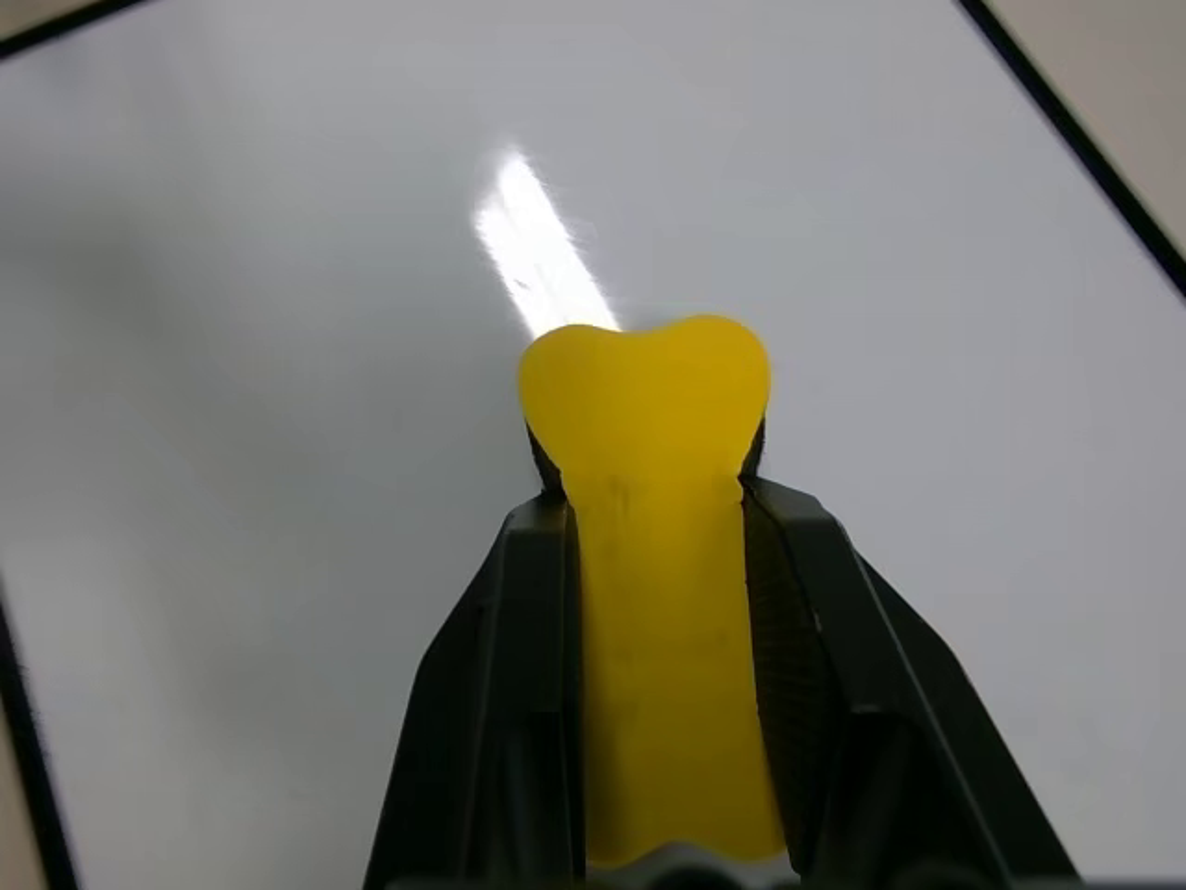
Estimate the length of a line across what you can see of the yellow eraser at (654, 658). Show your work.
True size ≈ 6.1 cm
Edges: (643, 332), (661, 846)
Size in pixels = √((661 − 643)² + (846 − 332)²) = 514 px
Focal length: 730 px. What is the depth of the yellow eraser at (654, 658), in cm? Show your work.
Distance from the camera = focal length × true size / size in pixels = 730 × 6.1 / 514 = 8.7 cm
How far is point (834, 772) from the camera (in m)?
0.064
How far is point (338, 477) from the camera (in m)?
0.118
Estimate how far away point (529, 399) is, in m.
0.095
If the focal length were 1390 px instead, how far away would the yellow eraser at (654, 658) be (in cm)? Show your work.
Distance from the camera = focal length × true size / size in pixels = 1390 × 6.1 / 514 = 16.5 cm
